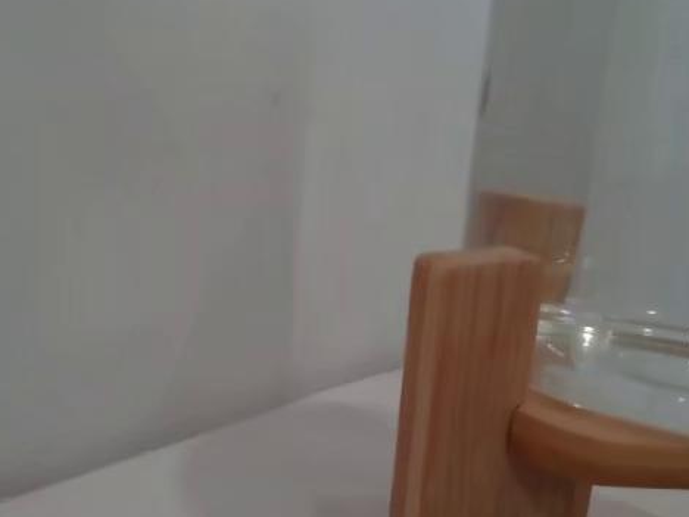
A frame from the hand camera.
- Please tell me the depth of the point at <680, 302> as seen from the camera. I need it in m. Leave out the unit.
= 0.227
- Where along the depth axis is the point at <34, 27>, counting from the camera? I need it in m. Leave out the unit.
= 0.341
- Which of the two, the point at <81, 37> or the point at <281, 274>, is further from the camera?
= point at <281, 274>
- camera to the point at <172, 360> distance pls
I need it in m. Leave out the unit.
= 0.430
- I'm trying to figure out if the point at <501, 336> or the point at <40, 248> is closer to the camera. Which?
= point at <501, 336>
